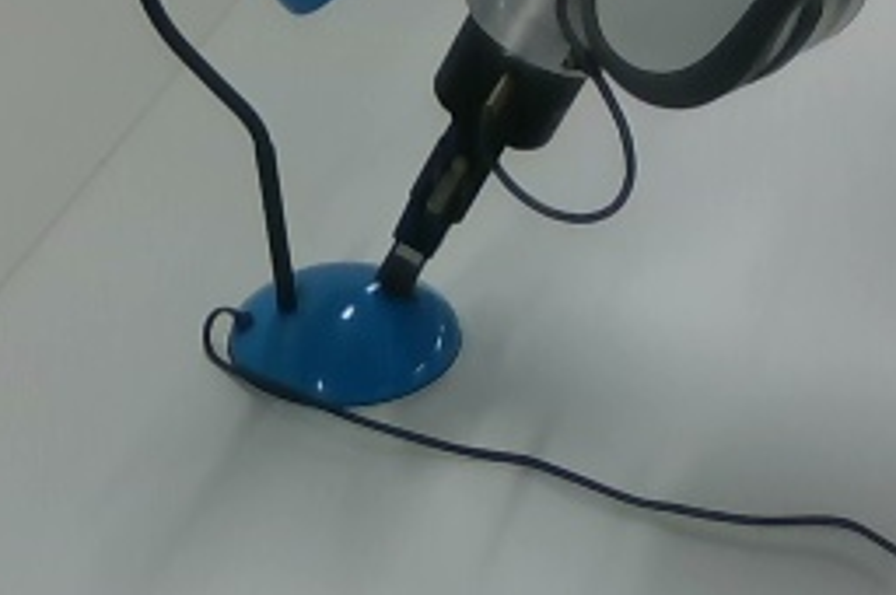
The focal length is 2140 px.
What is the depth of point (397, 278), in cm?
124.9
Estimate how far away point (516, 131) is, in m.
1.155
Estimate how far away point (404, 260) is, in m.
1.239
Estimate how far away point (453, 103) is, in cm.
116.0
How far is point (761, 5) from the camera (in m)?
0.960
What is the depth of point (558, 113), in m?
1.157
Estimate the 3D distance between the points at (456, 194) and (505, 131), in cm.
5.0
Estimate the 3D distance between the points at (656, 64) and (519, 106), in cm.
16.5
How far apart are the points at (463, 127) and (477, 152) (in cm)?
1.6
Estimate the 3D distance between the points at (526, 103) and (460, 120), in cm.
3.8
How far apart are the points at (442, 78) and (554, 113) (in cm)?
6.4
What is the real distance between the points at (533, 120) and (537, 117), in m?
0.003
